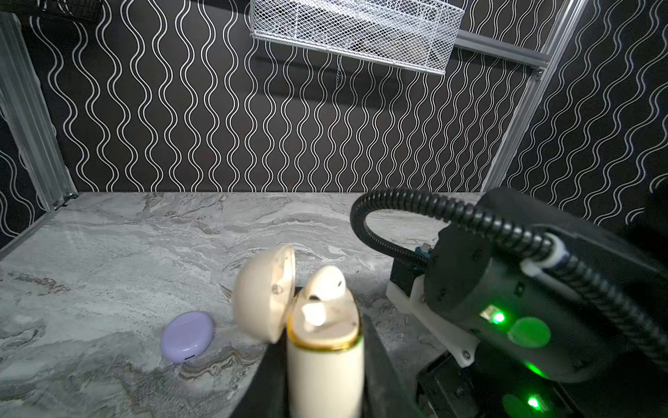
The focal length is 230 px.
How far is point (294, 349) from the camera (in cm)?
6.3
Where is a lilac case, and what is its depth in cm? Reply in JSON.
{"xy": [189, 331], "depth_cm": 25.6}
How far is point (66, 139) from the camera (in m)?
0.46
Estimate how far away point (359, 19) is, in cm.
40.2
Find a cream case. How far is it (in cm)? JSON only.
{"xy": [328, 386], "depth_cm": 6.0}
